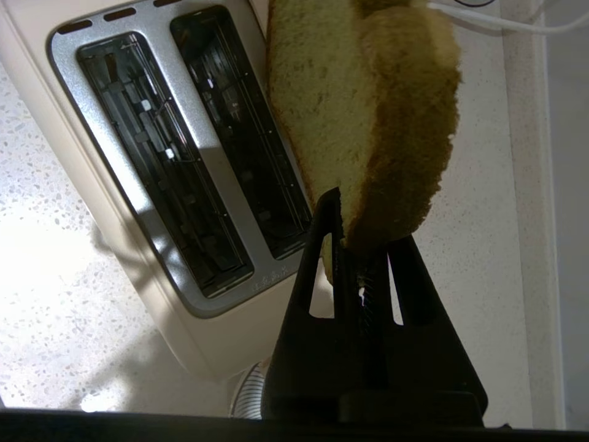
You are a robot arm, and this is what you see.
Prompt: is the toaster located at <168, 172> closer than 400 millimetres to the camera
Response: yep

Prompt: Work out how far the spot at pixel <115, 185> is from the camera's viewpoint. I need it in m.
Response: 0.176 metres

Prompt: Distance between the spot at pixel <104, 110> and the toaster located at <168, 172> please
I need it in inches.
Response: 1.4 inches

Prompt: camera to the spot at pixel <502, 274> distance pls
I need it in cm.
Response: 53.9 centimetres

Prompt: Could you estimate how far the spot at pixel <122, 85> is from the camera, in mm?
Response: 173 millimetres

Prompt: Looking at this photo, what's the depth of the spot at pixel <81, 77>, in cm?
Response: 16.7 centimetres

